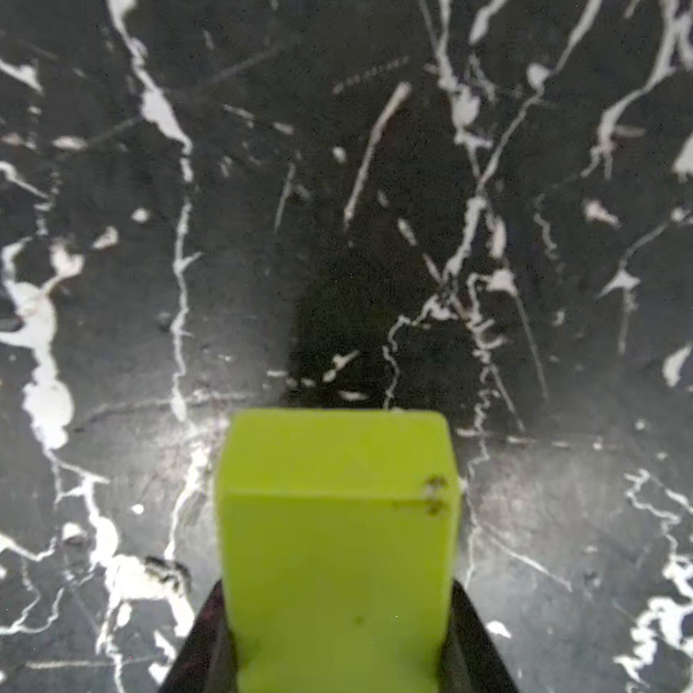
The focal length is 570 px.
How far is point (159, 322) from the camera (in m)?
0.092
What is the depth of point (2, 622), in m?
0.113
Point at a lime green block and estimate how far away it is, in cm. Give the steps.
Position in the image: (339, 485)
Edge pixels: (225, 596), (449, 596)
Apparent span = 449 − 225 = 224 px
Actual span ≈ 2.7 cm
Depth = focal length × actual span / apparent span = 570 × 2.7 / 224 = 6.9 cm
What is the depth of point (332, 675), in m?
0.075
